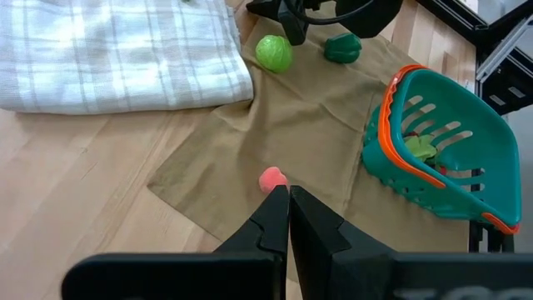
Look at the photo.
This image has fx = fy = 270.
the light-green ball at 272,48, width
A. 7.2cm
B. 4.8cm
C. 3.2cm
B
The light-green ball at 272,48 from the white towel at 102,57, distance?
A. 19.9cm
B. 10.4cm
A
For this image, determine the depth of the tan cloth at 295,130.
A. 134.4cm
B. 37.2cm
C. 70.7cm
B
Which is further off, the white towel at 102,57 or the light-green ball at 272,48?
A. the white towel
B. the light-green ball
B
